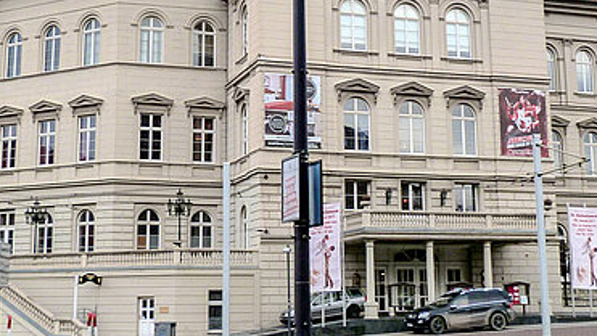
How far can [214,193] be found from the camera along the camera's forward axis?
48.3 metres

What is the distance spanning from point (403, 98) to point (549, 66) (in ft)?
40.5

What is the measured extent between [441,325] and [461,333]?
84 centimetres

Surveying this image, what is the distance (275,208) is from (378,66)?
29.7 feet

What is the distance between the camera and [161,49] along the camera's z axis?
1916 inches

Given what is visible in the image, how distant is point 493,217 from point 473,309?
22.7ft

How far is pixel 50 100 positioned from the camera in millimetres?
48949

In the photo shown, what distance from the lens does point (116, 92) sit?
155 feet

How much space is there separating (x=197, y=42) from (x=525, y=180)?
1823 centimetres

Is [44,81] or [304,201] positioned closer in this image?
[304,201]

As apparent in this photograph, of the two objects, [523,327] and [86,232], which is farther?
[86,232]

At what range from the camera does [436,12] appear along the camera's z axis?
48.2 meters

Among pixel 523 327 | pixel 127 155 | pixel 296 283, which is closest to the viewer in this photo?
pixel 296 283

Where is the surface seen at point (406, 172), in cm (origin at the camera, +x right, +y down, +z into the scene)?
(521, 23, 4599)

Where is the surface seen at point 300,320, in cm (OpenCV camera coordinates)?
(2, 210, 1316)

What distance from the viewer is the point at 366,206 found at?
1687 inches

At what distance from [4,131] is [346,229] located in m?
19.7

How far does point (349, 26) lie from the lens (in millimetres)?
46812

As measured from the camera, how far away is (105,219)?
4646 centimetres

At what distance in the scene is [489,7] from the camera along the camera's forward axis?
49.0m

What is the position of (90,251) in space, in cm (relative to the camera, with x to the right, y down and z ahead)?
(-940, 378, 4337)

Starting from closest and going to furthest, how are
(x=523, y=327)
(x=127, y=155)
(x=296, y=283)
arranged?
(x=296, y=283)
(x=523, y=327)
(x=127, y=155)
